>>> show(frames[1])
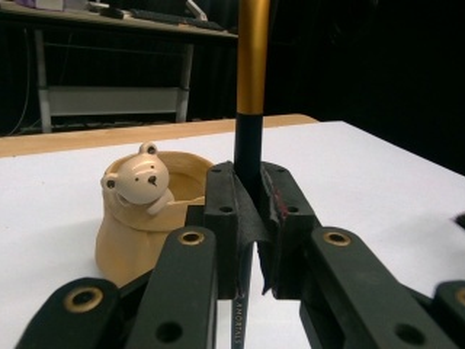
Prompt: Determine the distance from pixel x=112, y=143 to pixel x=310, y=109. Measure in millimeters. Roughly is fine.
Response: 1371 mm.

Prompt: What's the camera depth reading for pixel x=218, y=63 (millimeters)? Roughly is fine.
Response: 2214 mm.

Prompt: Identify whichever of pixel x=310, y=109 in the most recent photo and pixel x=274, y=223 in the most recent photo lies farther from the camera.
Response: Pixel x=310, y=109 in the most recent photo.

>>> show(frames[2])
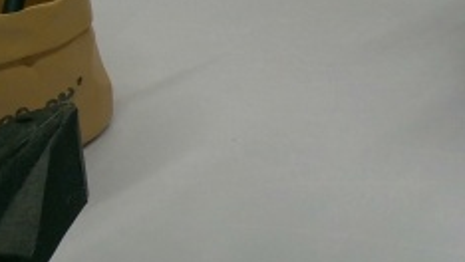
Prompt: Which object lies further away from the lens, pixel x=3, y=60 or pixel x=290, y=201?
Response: Pixel x=290, y=201.

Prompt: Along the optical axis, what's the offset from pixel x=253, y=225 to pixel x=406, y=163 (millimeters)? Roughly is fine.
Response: 27 mm.

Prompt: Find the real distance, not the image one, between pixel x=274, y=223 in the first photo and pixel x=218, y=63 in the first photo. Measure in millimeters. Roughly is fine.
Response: 2278 mm.

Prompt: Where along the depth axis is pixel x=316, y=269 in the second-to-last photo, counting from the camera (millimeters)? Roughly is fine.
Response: 69 mm.

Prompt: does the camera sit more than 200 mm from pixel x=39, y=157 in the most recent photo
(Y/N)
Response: N.

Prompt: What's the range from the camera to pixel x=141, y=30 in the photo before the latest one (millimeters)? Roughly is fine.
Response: 1065 mm.

